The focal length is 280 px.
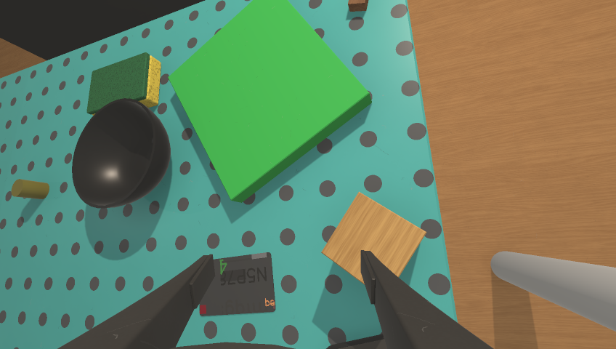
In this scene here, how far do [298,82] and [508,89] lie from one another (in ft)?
3.351

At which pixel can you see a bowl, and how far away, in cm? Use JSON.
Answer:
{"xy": [120, 155], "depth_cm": 35.8}

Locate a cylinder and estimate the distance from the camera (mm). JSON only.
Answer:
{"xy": [30, 189], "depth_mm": 388}

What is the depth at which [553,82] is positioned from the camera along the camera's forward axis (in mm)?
939

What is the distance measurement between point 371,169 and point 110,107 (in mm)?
308

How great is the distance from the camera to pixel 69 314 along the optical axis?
34.6 centimetres

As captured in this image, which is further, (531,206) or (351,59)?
(531,206)

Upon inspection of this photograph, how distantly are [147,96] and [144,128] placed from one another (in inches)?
1.61

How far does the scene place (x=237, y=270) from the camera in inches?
11.07

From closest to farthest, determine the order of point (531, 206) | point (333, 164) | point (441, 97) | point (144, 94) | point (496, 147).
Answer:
1. point (333, 164)
2. point (144, 94)
3. point (531, 206)
4. point (496, 147)
5. point (441, 97)

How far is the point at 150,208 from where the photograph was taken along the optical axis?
338mm

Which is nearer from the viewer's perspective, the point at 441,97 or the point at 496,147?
the point at 496,147

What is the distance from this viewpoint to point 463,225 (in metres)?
0.942

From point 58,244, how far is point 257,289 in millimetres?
309

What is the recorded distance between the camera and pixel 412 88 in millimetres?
261

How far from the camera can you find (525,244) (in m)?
0.874

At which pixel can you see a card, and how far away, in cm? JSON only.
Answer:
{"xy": [240, 286], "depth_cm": 27.6}

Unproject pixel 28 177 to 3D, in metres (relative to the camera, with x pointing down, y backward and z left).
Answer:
(0.004, -0.432, 0.432)

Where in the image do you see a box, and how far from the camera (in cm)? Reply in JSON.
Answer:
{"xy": [264, 94], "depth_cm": 29.0}

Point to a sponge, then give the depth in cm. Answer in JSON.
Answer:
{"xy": [126, 82], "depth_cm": 36.2}

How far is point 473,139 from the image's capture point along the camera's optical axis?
985 mm

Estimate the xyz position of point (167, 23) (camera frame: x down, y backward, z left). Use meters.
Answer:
(-0.214, -0.397, 0.200)

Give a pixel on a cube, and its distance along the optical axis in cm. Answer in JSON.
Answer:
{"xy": [373, 236], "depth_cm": 19.5}
